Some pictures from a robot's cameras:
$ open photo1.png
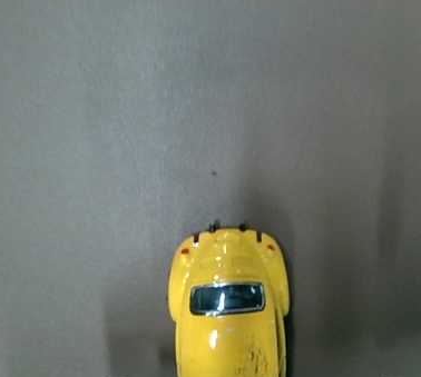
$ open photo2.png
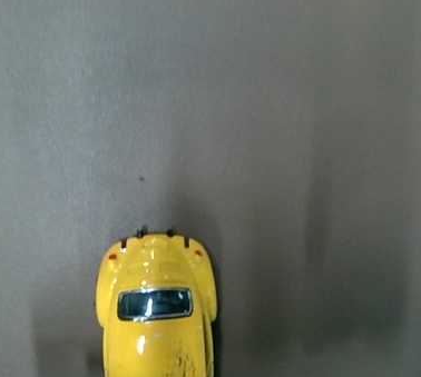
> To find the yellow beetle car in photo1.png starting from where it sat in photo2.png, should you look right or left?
Right.
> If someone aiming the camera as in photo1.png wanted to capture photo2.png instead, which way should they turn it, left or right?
Right.
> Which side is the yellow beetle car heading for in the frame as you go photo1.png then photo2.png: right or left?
Left.
